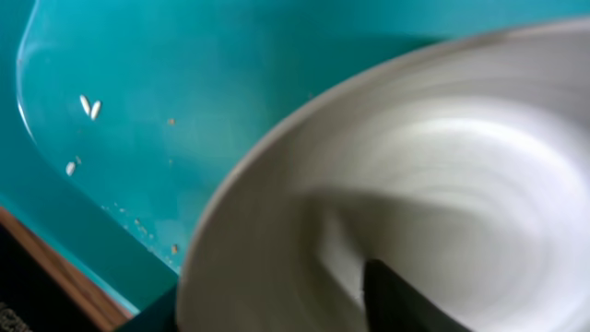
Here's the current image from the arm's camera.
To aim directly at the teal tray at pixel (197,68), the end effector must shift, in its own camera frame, up.
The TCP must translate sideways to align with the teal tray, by 0.030 m to the left.
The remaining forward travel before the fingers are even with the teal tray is 0.027 m.
